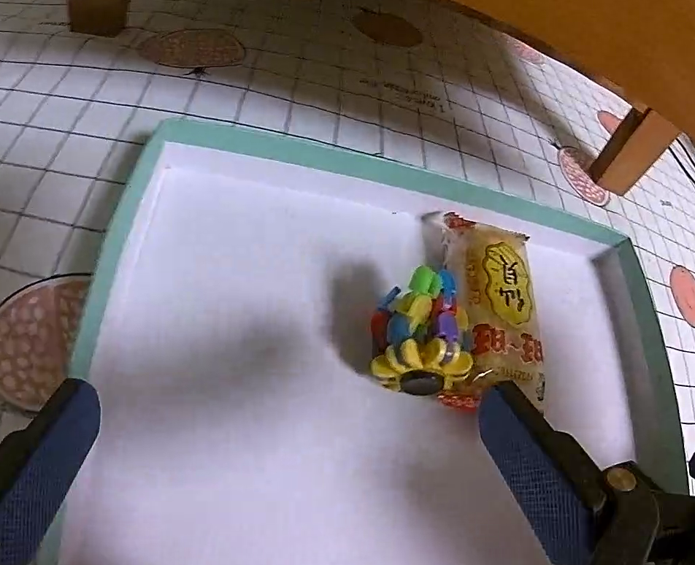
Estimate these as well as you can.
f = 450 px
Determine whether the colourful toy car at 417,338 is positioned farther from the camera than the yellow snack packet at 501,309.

Nope

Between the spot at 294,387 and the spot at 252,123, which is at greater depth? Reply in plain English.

My answer is the spot at 252,123.

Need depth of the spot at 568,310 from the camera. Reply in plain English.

Looks like 24.8 centimeters.

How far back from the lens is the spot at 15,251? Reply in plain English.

Close to 15.9 centimeters.

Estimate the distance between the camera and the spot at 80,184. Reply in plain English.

18.6 centimeters or so.

